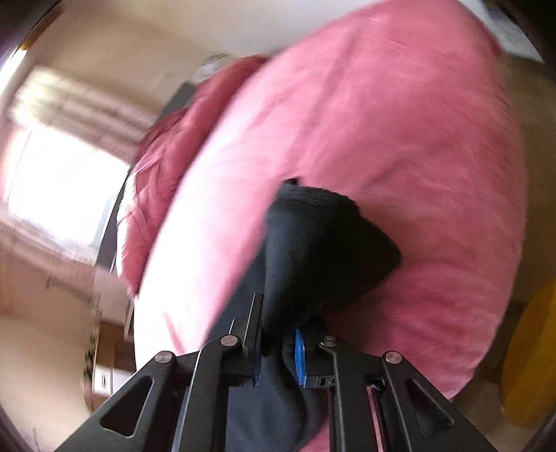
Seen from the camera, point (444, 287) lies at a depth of 10 cm.
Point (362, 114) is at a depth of 21 cm.
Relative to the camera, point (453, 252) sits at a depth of 11 cm.
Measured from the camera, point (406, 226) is 14 cm away.
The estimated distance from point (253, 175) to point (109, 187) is 189 cm.
